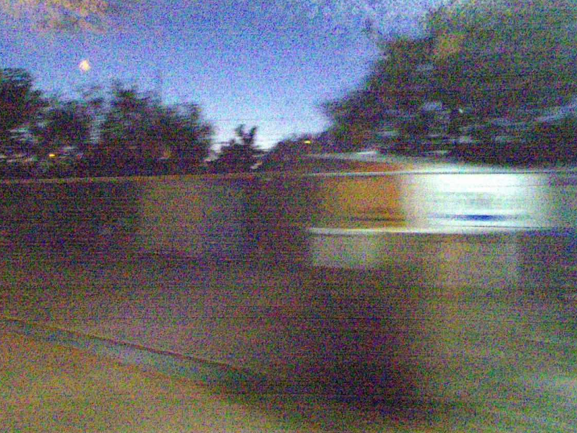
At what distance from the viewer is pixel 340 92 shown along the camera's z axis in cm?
1903

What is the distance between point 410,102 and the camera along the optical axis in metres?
16.5

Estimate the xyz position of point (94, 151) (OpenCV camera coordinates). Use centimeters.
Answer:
(-944, -305, 2387)

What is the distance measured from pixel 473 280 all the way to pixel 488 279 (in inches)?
7.4

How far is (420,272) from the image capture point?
3930 mm

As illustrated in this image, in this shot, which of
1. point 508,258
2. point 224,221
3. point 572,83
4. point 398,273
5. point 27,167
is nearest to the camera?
point 508,258

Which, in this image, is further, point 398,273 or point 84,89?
point 84,89

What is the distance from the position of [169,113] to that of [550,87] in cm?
1519

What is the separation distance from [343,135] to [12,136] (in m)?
18.1

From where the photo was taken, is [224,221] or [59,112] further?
[59,112]

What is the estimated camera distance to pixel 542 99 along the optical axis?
14.5 m

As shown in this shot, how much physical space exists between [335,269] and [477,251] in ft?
3.66

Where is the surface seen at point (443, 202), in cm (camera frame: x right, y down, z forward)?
(172, -15, 588)

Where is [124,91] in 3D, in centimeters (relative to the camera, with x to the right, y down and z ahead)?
(-730, -535, 2190)

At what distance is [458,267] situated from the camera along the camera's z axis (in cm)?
389

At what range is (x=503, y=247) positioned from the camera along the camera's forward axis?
419 centimetres

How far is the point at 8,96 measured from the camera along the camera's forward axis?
24.9 meters

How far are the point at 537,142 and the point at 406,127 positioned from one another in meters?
3.58

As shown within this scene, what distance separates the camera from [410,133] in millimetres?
16324

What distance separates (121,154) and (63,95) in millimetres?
6795

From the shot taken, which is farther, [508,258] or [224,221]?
[224,221]

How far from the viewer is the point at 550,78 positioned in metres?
15.6

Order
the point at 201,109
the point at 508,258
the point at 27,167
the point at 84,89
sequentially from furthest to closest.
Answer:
the point at 27,167
the point at 84,89
the point at 201,109
the point at 508,258
